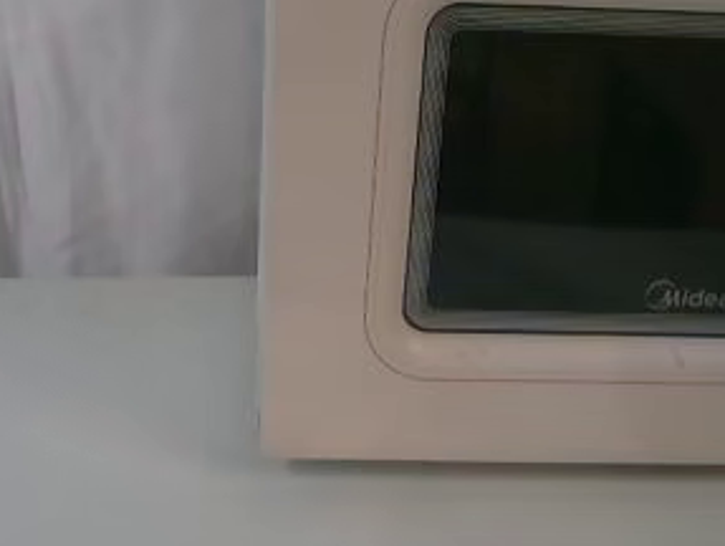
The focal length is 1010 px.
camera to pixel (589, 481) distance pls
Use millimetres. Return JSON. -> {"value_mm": 427}
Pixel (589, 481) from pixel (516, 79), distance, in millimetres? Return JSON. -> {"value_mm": 174}
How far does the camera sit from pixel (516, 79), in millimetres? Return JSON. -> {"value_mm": 360}
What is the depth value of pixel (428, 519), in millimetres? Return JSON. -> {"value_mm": 396}
